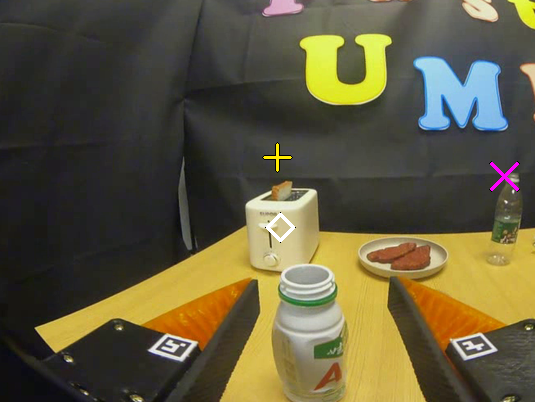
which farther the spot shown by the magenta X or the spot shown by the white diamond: The spot shown by the magenta X
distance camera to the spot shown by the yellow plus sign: 845 mm
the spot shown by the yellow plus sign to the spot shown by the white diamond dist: 417 mm
